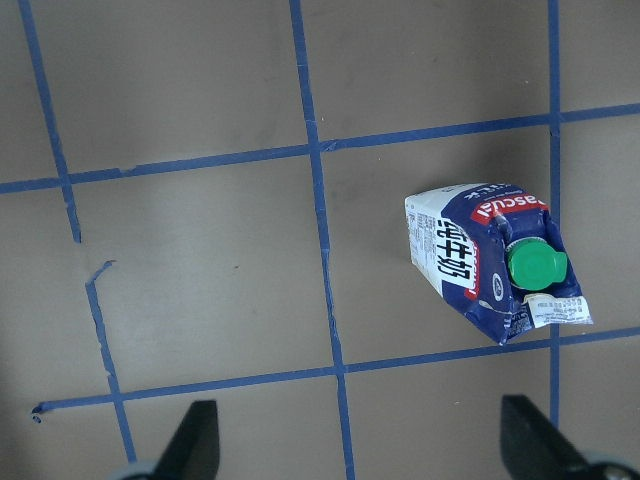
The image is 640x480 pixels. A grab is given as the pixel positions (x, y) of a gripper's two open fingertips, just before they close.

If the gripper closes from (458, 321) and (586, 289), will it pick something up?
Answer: Yes

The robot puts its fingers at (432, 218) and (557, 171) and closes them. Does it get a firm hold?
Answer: No

